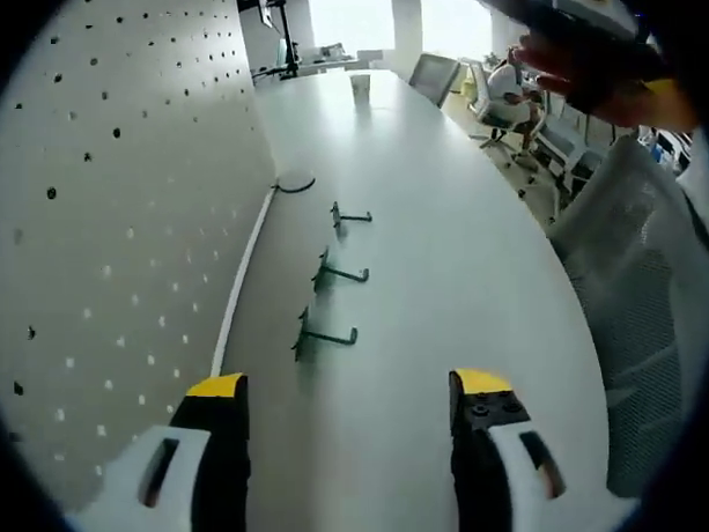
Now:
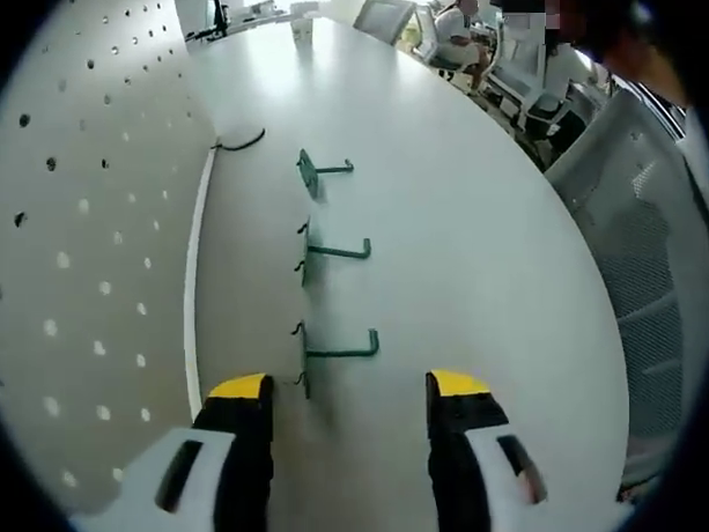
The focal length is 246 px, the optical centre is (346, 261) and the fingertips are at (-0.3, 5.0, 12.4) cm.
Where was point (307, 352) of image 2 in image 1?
[305, 332]
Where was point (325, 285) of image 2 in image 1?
[330, 294]
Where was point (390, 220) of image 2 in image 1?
[390, 259]
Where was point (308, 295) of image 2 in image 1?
[316, 298]
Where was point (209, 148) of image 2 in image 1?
[269, 187]
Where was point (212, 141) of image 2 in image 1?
[271, 181]
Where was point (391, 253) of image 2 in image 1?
[384, 281]
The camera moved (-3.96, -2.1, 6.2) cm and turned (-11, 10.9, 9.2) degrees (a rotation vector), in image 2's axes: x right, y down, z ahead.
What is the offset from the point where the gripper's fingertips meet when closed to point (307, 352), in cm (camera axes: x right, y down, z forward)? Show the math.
Match in image 1: (305, 332)
Lens distortion: small
Without the rotation = (305, 332) rotated by (11, -10.9, -9.2) degrees = (266, 294)
Disparity in y = 294 - 352 = -58 px
Pixels from centre = 294 - 261 = 33 px
Depth = (focal length * move down - pixels from centre * move ahead) / disparity = (246 * (-2.1) - 33 * 6.2) / (-58) = (-516.6 - 204.6) / (-58) = -721.2 / (-58) = 12.4 cm
Right of the camera: about -2.1 cm
Down from the camera: about 4.9 cm
Offset = (right, down, depth) - fingertips = (-2.1, 4.9, 12.4) - (-0.3, 5.0, 12.4) = (-1.8, -0.1, 0.0) cm
Between the fingers? yes
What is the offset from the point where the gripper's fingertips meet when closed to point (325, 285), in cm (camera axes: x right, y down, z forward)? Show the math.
Match in image 1: (330, 294)
Lens distortion: small
Without the rotation = (330, 294) rotated by (11, -10.9, -9.2) degrees = (284, 253)
Disparity in x = 284 - 325 = -41 px
Pixels from centre = 284 - 346 = -62 px
Depth = (focal length * move right - pixels from centre * move ahead) / disparity = (246 * (-3.96) - (-62) * 6.2) / (-41) = (-974.16 - (-384.4)) / (-41) = -589.76 / (-41) = 14.4 cm
Right of the camera = (x - centre x) * depth / focal length = (325 - 346) * 14.4 / 246 = -1.2 cm
Down from the camera = (y - centre y) * depth / focal length = (285 - 261) * 14.4 / 246 = 1.4 cm
Offset = (right, down, depth) - fingertips = (-1.2, 1.4, 14.4) - (-0.3, 5.0, 12.4) = (-0.9, -3.6, 2.0) cm
Between the fingers? no
